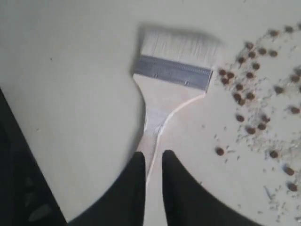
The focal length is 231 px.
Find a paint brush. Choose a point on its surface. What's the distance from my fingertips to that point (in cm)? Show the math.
Where the fingertips would meet: at (152, 169), depth ≈ 12.0 cm
Paint brush: at (171, 76), depth ≈ 28.5 cm
Ahead = object depth − fingertip depth = 28.5 − 12.0 = 16.5 cm
Right of the fingertips ≈ 2.6 cm
Down from the fingertips ≈ -6.8 cm
Straight-line distance = √(ahead² + right² + down²) = √(16.5² + 2.6² + (-6.8)²) = 18.0 cm
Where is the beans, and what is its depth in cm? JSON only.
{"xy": [250, 96], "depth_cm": 26.2}
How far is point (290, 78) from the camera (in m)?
0.257
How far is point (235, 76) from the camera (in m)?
0.272
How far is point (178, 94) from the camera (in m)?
0.277
